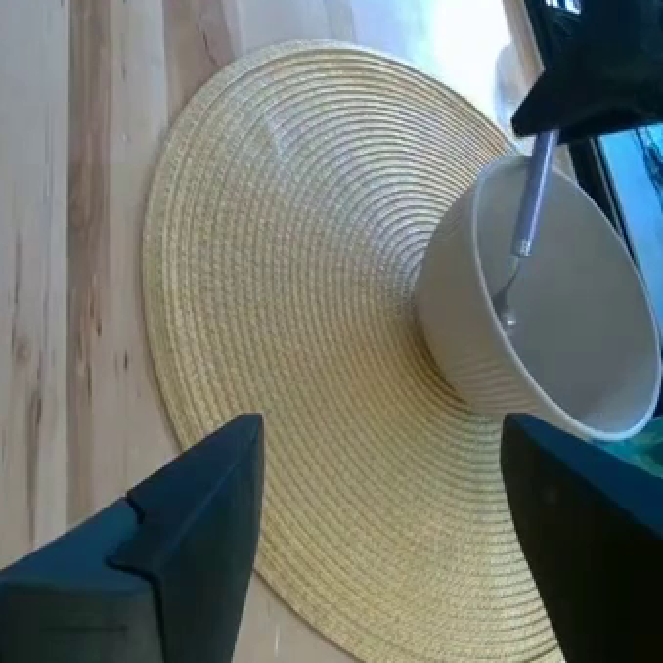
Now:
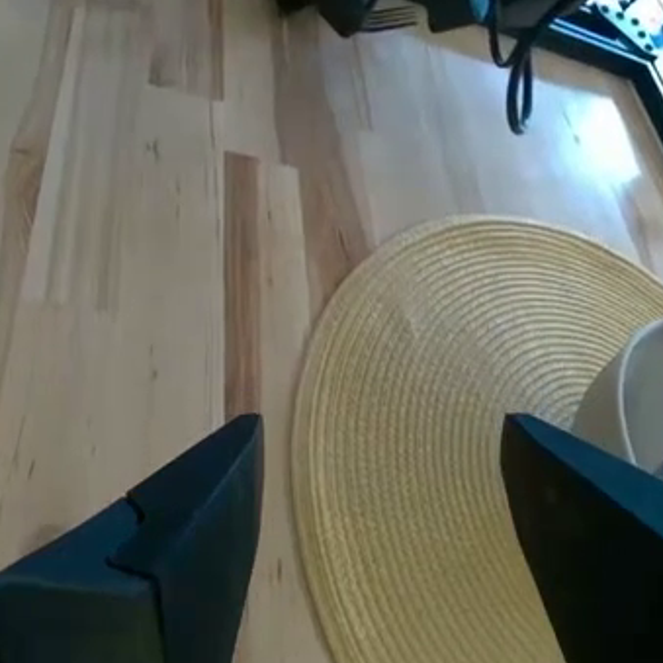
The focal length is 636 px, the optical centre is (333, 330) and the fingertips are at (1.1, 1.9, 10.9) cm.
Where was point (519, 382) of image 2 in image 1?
[376, 212]
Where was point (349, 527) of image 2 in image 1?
[201, 326]
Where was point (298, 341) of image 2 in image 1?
[153, 135]
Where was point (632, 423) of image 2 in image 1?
[483, 255]
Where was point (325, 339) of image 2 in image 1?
[183, 138]
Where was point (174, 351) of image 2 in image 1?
[8, 123]
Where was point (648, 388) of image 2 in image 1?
[496, 215]
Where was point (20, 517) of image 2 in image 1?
out of view
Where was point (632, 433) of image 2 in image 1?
[484, 264]
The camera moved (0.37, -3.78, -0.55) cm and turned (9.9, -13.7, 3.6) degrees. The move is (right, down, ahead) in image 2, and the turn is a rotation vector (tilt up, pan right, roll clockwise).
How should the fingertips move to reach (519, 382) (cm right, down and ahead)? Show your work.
Same point in image 1: (376, 212)
Lens distortion: small
With the camera's turn undone = (376, 212) rotated by (-9.9, 13.7, -3.6) degrees = (528, 314)
Shift in y = 314 - 382 = -68 px
Pixels from centre = 314 - 330 = -16 px
Depth = (focal length * move down - pixels from centre * move ahead) / shift = (636 * (-3.78) - (-16) * (-0.55)) / (-68) = (-2404.08 - 8.8) / (-68) = -2412.88 / (-68) = 35.5 cm
Right of the camera = (x - centre x) * depth / focal length = (519 - 333) * 35.5 / 636 = 10.4 cm
Down from the camera = (y - centre y) * depth / focal length = (382 - 330) * 35.5 / 636 = 2.9 cm
Offset = (right, down, depth) - fingertips = (10.4, 2.9, 35.5) - (1.1, 1.9, 10.9) = (9.3, 1.0, 24.6) cm
Is that point where the fingertips would close? no
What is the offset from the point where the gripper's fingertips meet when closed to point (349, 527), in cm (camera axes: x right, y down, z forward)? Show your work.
Same point in image 1: (201, 326)
Lens distortion: small
With the camera's turn undone = (201, 326) rotated by (-9.9, 13.7, -3.6) degrees = (358, 440)
Shift in y = 440 - 527 = -87 px
Pixels from centre = 440 - 330 = 110 px
Depth = (focal length * move down - pixels from centre * move ahead) / shift = (636 * (-3.78) - 110 * (-0.55)) / (-87) = (-2404.08 - (-60.5)) / (-87) = -2343.58 / (-87) = 26.9 cm
Right of the camera = (x - centre x) * depth / focal length = (349 - 333) * 26.9 / 636 = 0.7 cm
Down from the camera = (y - centre y) * depth / focal length = (527 - 330) * 26.9 / 636 = 8.3 cm
Offset = (right, down, depth) - fingertips = (0.7, 8.3, 26.9) - (1.1, 1.9, 10.9) = (-0.4, 6.4, 16.0) cm
Is that point where the fingertips would close? no
